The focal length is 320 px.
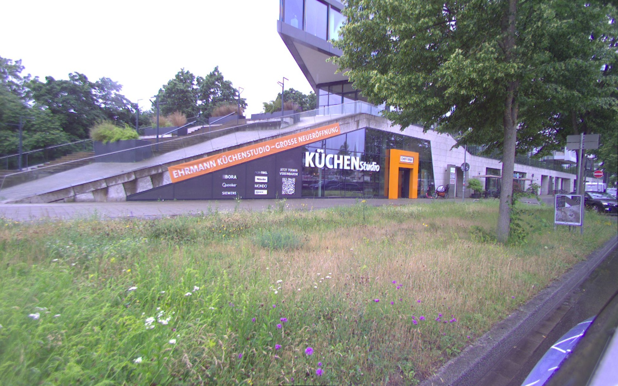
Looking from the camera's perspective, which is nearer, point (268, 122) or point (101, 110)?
point (268, 122)

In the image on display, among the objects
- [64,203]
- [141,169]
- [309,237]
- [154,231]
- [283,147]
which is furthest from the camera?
[283,147]

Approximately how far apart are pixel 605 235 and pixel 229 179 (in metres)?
15.6

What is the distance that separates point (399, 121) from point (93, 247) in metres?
8.53

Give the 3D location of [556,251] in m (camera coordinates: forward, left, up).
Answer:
(6.37, -5.02, -1.20)

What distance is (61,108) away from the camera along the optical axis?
3344cm

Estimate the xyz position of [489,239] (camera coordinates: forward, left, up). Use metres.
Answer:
(7.28, -4.19, -1.10)

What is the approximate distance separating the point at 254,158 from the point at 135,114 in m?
32.4

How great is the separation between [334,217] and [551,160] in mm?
72045

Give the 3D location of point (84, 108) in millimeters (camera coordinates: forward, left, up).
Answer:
(40272, 27816, 9782)

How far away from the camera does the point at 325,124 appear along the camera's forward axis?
71.7ft

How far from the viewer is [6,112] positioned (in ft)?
101

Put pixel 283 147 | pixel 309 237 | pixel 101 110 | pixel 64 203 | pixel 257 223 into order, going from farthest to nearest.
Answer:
pixel 101 110
pixel 283 147
pixel 64 203
pixel 257 223
pixel 309 237

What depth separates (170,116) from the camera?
2443 cm

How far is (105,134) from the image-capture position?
18353 millimetres

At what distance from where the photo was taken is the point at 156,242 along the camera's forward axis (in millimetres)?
5692

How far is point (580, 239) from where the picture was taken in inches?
311

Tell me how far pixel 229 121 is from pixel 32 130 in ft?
69.6

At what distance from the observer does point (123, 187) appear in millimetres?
14709

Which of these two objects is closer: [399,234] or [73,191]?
[399,234]

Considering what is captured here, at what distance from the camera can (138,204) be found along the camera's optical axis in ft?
44.9

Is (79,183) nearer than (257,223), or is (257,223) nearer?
(257,223)

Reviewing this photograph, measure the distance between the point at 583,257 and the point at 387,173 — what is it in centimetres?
2057
